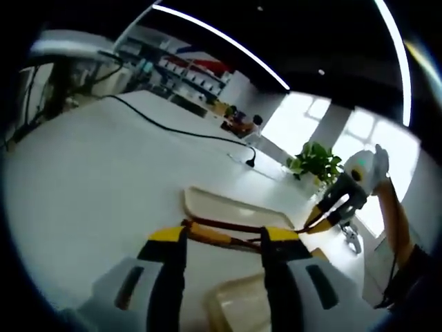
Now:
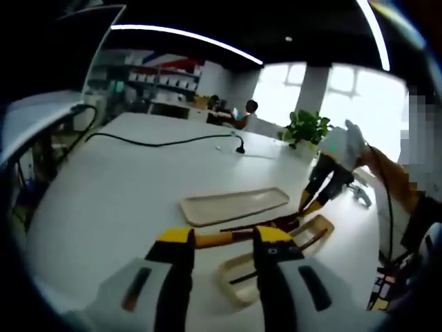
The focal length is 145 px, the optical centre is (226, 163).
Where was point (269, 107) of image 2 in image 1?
[283, 133]
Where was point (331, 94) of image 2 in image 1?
[346, 136]
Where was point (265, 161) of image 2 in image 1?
[270, 181]
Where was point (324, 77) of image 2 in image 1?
[344, 118]
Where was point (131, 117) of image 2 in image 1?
[150, 96]
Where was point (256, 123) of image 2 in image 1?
[266, 144]
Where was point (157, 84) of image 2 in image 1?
[183, 77]
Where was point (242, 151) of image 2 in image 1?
[251, 165]
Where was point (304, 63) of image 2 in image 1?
[329, 100]
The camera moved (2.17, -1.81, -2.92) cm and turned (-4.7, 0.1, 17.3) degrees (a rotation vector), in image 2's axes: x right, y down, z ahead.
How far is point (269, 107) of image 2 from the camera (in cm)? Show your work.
In image 1: (283, 133)
Lens distortion: too large to triangulate
Depth by eye ≈ 333.8 cm
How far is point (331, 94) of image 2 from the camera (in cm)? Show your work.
In image 1: (346, 136)
Lens distortion: too large to triangulate
Depth by eye ≈ 190.3 cm
